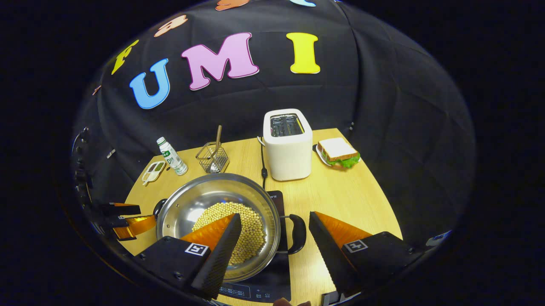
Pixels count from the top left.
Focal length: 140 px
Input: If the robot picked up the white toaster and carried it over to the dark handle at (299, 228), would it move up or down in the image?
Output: down
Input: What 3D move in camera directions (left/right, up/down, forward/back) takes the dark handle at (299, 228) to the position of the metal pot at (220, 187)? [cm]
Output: left: 16.6 centimetres, up: 3.1 centimetres, forward: 13.7 centimetres
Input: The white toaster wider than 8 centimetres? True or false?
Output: true
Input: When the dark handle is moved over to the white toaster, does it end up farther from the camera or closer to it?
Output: farther
